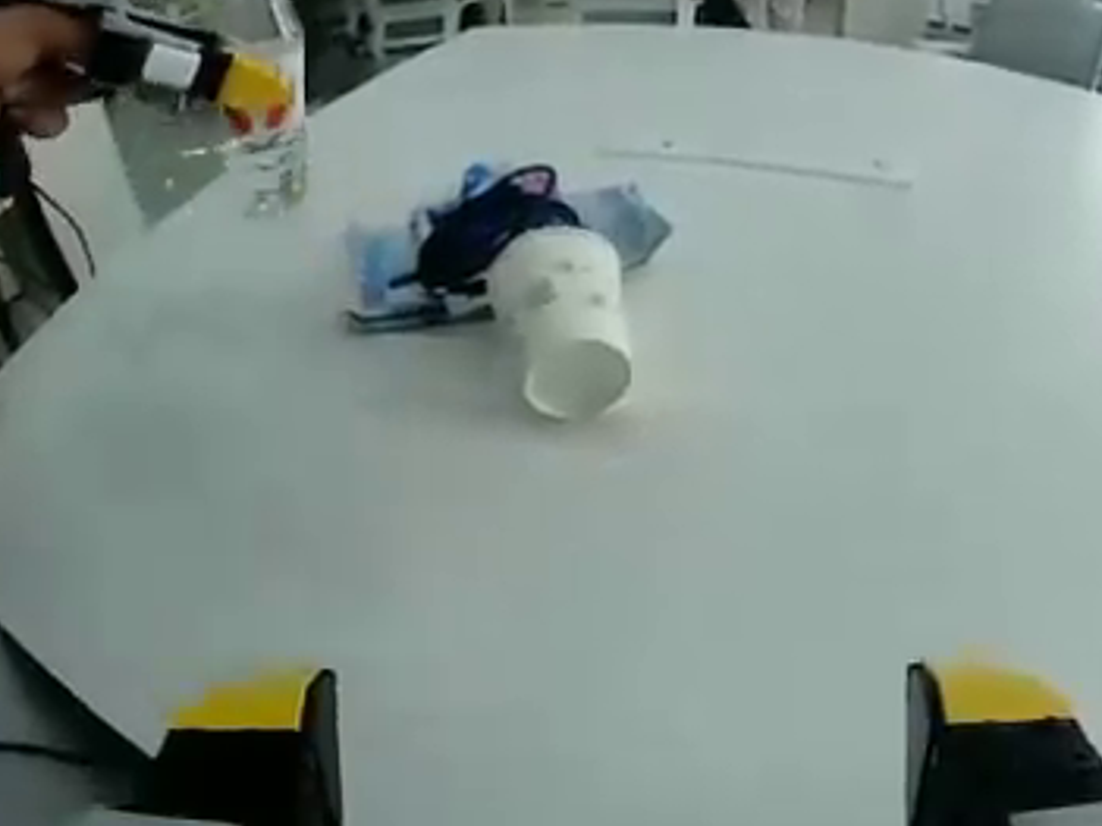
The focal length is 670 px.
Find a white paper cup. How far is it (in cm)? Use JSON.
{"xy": [554, 281], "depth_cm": 31.5}
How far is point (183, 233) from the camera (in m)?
0.54
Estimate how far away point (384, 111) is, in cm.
74.5
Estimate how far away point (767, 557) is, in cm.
26.3
